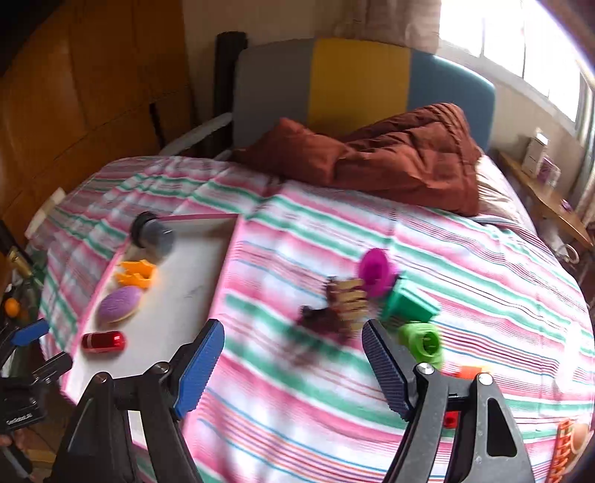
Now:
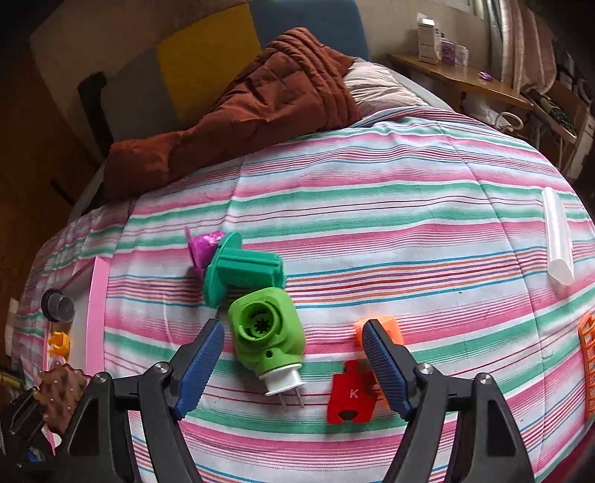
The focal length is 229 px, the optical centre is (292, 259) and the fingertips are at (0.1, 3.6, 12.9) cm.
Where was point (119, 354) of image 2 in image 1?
[252, 325]
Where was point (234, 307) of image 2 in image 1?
[413, 329]
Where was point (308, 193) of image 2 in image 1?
[444, 263]
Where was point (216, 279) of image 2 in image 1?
[396, 302]
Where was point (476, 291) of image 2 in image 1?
[516, 371]
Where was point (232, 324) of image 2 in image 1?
[406, 339]
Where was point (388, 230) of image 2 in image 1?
[485, 313]
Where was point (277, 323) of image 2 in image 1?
[440, 348]
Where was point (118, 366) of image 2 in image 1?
[247, 336]
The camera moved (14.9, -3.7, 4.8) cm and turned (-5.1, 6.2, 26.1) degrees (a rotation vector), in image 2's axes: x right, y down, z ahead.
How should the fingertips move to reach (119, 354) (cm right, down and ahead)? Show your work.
Match in image 1: (252, 325)
Lens distortion: too large to triangulate
Depth ≈ 17.8 cm
Right of the camera ≈ -18.6 cm
Down from the camera ≈ 10.3 cm
From the fingertips = (right, down, depth) - fingertips = (-18.6, 10.3, 17.8) - (0.1, 3.6, 12.9) = (-18.7, 6.7, 4.9) cm
Is that point where the fingertips would close? no
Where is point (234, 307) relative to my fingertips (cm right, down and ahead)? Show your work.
Match in image 1: (413, 329)
Lens distortion: too large to triangulate
Depth ≈ 15.7 cm
Right of the camera ≈ -4.1 cm
Down from the camera ≈ 3.4 cm
From the fingertips = (right, down, depth) - fingertips = (-4.1, 3.4, 15.7) - (0.1, 3.6, 12.9) = (-4.2, -0.2, 2.8) cm
Is that point where the fingertips would close? no
